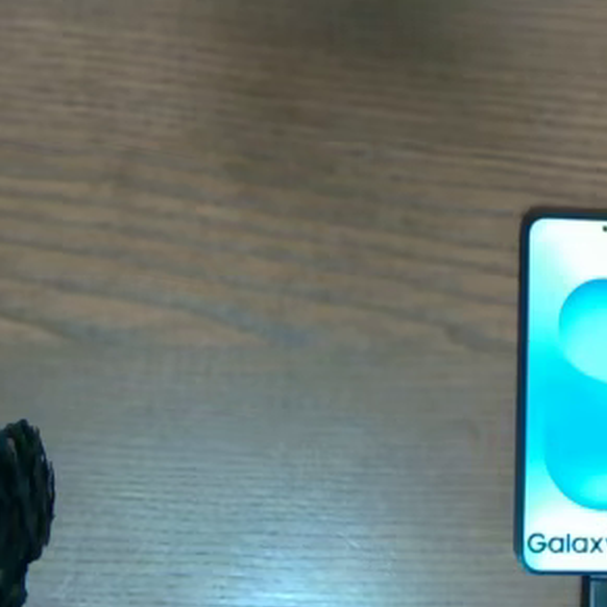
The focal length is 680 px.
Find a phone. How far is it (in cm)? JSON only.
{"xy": [601, 259], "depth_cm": 30.6}
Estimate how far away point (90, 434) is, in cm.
28.5
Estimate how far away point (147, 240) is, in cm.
29.4
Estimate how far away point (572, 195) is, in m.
0.32
